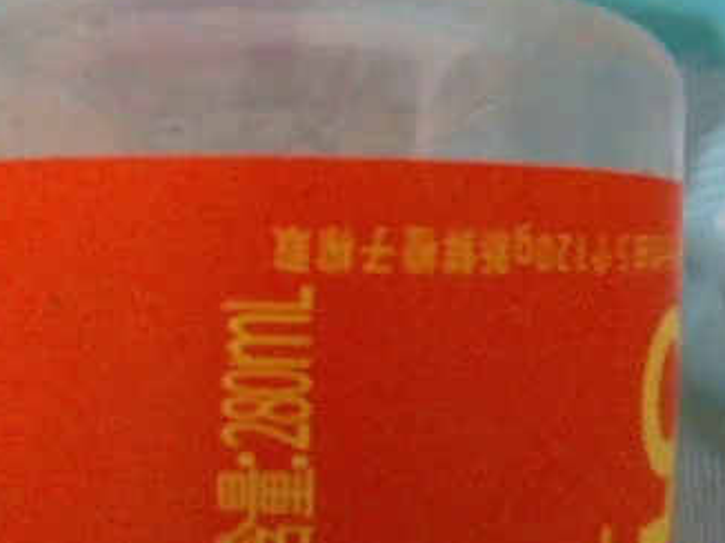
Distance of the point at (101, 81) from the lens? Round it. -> 6 centimetres from the camera.
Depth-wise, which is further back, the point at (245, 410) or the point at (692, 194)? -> My answer is the point at (692, 194).
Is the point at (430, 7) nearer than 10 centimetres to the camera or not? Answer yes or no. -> Yes.
